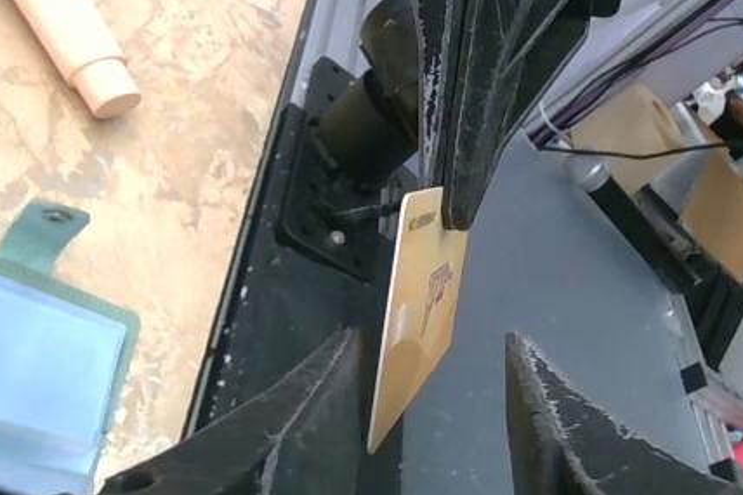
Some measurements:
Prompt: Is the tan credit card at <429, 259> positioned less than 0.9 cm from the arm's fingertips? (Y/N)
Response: N

